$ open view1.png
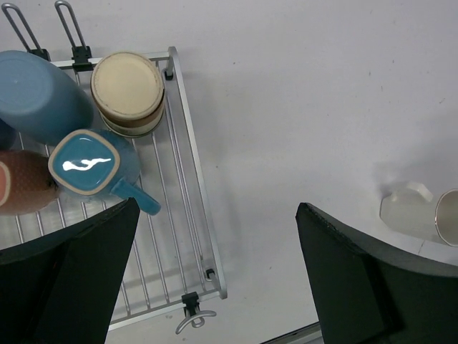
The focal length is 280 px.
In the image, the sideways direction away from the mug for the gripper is right.
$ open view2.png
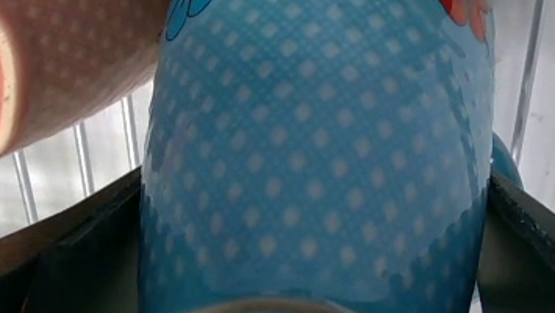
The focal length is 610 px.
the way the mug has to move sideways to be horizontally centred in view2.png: right.
